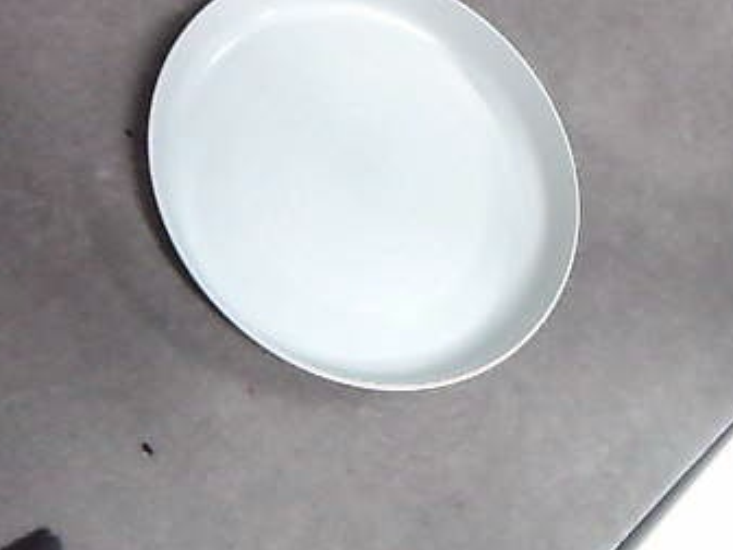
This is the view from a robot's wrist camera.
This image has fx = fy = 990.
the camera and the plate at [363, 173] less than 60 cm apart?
Yes

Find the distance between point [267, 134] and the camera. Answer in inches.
16.3 in

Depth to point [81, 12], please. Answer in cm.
40.7 cm

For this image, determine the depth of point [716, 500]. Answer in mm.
439 mm

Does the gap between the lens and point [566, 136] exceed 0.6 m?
No

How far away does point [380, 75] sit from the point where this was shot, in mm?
441 mm

